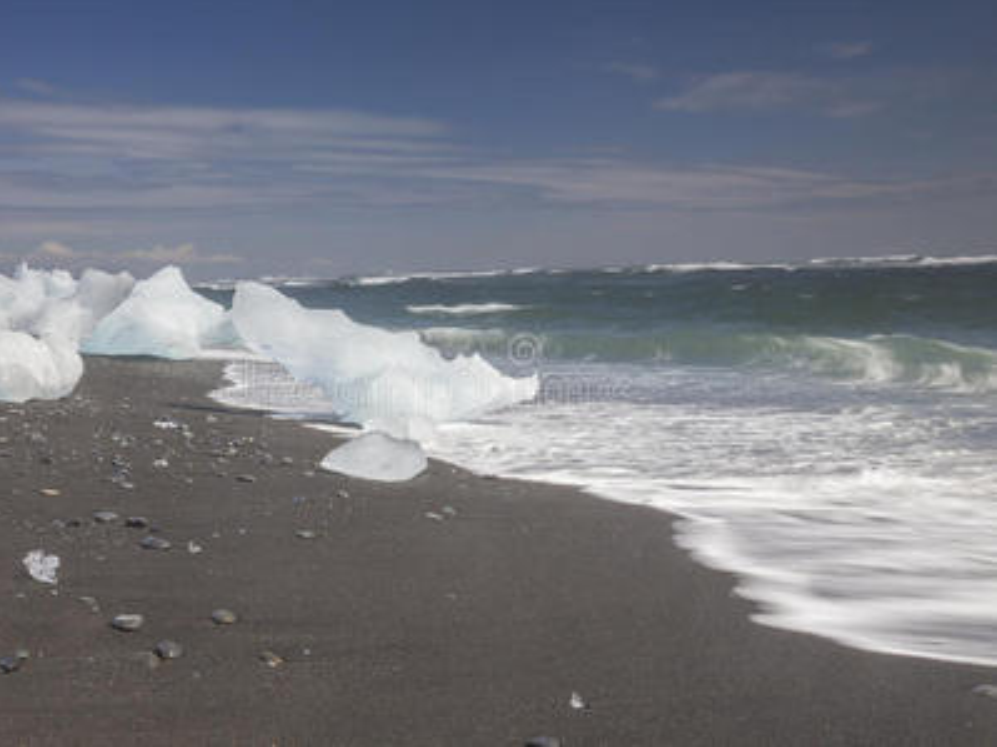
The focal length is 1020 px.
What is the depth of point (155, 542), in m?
3.748
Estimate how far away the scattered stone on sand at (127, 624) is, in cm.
288.1
